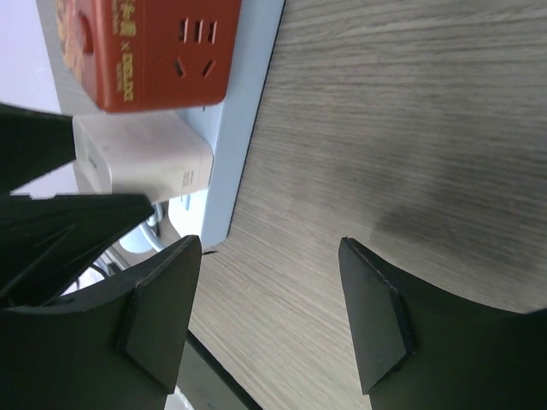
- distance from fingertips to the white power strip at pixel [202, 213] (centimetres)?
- about 8.0 cm
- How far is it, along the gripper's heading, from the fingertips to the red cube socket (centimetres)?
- about 3.7 cm
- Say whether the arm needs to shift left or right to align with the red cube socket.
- left
